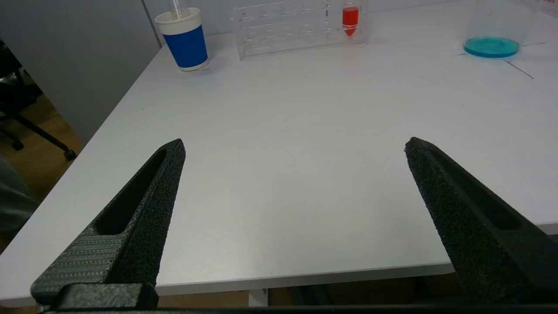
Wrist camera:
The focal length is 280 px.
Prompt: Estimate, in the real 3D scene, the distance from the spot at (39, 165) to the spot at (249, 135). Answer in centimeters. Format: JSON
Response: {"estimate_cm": 216.2}

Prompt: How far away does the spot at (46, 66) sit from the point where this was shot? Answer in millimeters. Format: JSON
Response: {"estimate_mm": 813}

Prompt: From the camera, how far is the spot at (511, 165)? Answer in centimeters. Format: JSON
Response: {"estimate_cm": 26.3}

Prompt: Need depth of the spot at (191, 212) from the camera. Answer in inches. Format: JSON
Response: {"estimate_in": 10.9}

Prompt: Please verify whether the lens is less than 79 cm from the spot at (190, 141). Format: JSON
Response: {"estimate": true}

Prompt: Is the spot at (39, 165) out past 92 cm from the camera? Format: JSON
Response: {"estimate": true}

